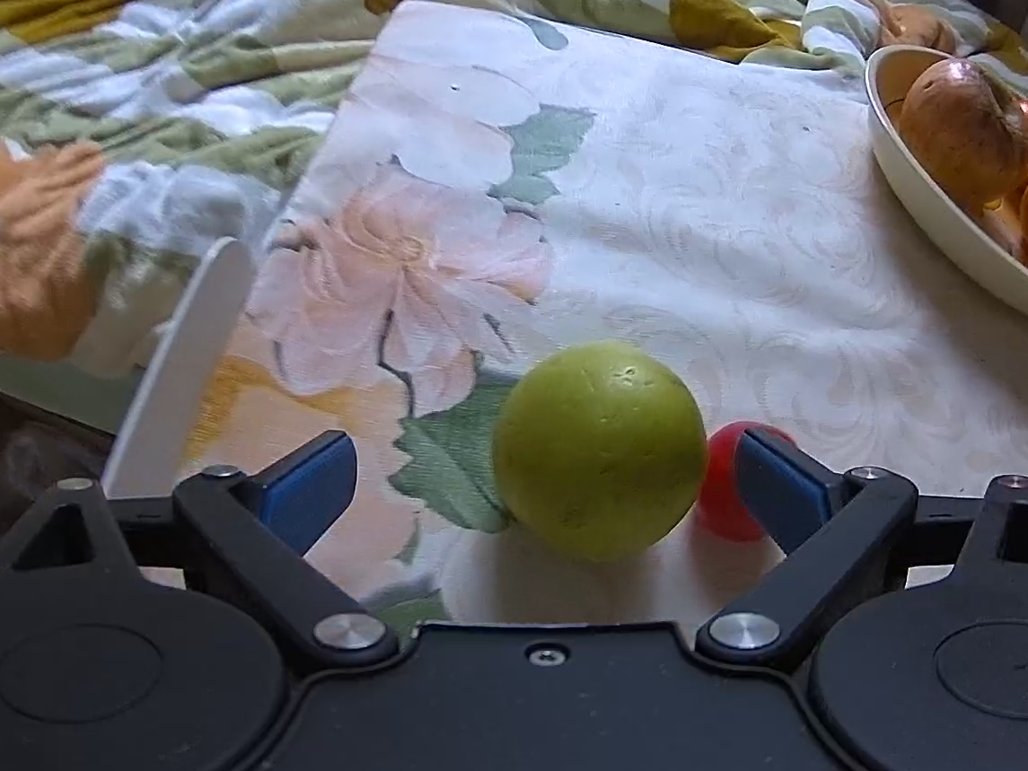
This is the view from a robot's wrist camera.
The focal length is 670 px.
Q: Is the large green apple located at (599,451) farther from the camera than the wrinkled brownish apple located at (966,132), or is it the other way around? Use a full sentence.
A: Of the large green apple located at (599,451) and the wrinkled brownish apple located at (966,132), the one with the larger depth is the wrinkled brownish apple.
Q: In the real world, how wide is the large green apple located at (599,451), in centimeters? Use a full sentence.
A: The estimated width of the large green apple located at (599,451) is 5 centimeters.
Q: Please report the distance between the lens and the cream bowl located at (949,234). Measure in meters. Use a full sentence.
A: The cream bowl located at (949,234) lies at roughly 0.24 meters from the camera.
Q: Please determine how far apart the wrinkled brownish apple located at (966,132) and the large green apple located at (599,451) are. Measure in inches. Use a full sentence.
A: The wrinkled brownish apple located at (966,132) and the large green apple located at (599,451) are 9 inches apart.
